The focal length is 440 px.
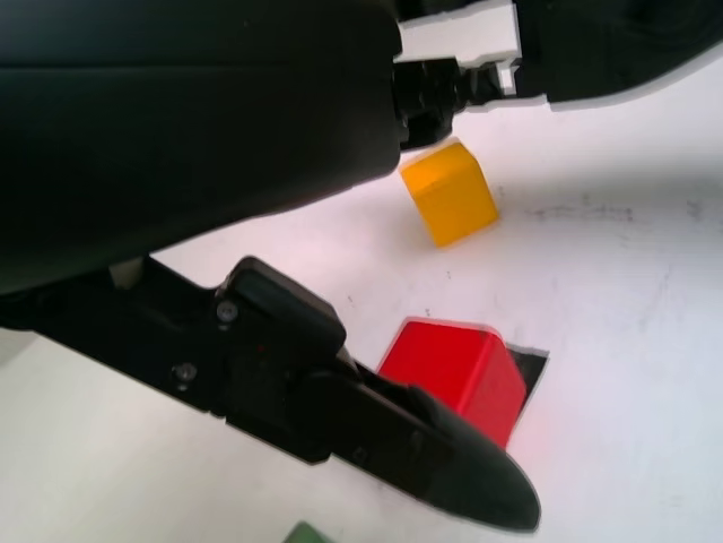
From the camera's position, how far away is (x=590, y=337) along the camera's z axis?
21.8 cm

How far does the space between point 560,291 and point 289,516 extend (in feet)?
0.609

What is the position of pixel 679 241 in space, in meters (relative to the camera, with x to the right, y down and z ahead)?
(0.171, -0.014, 0.236)

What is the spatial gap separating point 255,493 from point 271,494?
11mm

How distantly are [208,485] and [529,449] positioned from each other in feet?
0.597

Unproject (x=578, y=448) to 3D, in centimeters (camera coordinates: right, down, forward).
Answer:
(9.3, 7.7, 18.7)

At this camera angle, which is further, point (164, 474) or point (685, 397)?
point (164, 474)

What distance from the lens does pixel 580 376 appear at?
20.7 cm

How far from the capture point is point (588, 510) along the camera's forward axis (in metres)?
0.171

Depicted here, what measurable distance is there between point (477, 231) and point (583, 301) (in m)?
0.093

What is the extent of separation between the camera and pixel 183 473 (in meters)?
0.274

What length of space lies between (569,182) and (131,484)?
357 mm

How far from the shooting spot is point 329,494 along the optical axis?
221mm

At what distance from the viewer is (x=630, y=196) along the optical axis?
10.72 inches

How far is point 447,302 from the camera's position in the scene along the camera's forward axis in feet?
0.892

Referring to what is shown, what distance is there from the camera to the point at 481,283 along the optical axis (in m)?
0.272

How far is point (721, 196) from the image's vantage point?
245 millimetres

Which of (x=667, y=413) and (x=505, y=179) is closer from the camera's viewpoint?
(x=667, y=413)

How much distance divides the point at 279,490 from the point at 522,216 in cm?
22.6

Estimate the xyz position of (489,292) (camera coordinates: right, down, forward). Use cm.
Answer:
(7.7, 1.5, 26.6)
